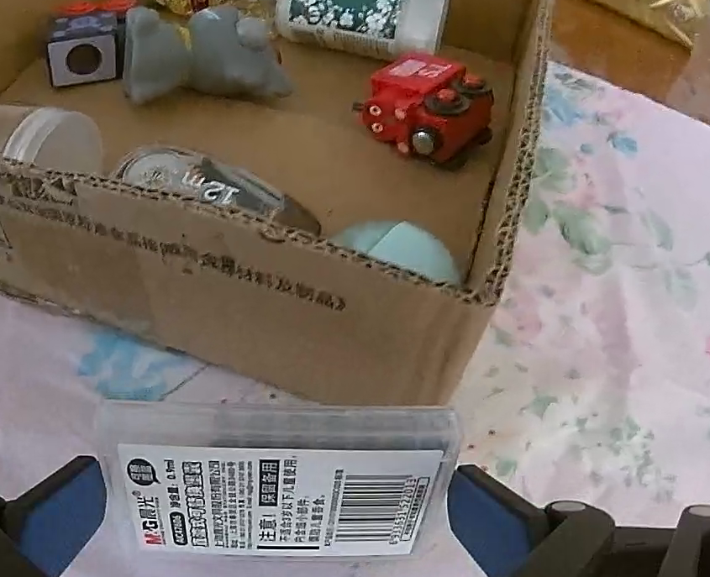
Along the camera's viewing axis, the spot at (502, 40) is 33.5 cm out.
The z-distance from the camera to the spot at (319, 9) is 28.9 cm.
The spot at (463, 389) appears at a camera distance of 22.0 cm.
The spot at (366, 460) sits 12.8 cm from the camera.
Looking through the camera, the spot at (26, 379) is about 19.8 cm away.
Measured from the camera, the spot at (575, 333) is 24.2 cm away.
Relative to the camera, the spot at (288, 505) sits at a depth of 13.1 cm.
A string stretched from the spot at (26, 379) to the spot at (366, 460) would measure 13.8 cm.
